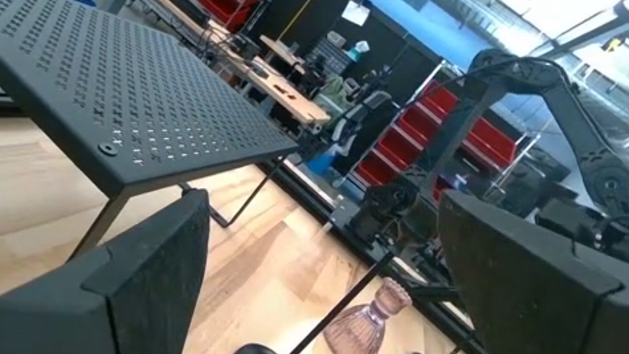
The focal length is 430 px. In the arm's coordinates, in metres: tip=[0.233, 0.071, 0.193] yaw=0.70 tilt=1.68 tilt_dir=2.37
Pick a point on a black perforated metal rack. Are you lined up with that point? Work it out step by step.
Black perforated metal rack: at (89, 81)
Going straight down, the gripper lands: below the image
Gap right in the image ≈ -0.119 m
Gap up in the image ≈ 0.163 m
Image right, in the arm's axes = (cos(yaw), sin(yaw)) = (cos(0.70), sin(0.70)) = (0.765, 0.644)
Image up, in the arm's axes = (-sin(yaw), cos(yaw)) = (-0.644, 0.765)
Move = gap right × image right + gap up × image up = -0.119 × (0.765, 0.644) + 0.163 × (-0.644, 0.765) = (-0.196, 0.048) m
Target = tip + move = (0.233, 0.071) + (-0.196, 0.048) = (0.037, 0.119) m
Distance to move = √((-0.196)² + 0.048²) = 0.202 m
Lined up (within 0.02 m)? 0.202 ≥ 0.02, so no
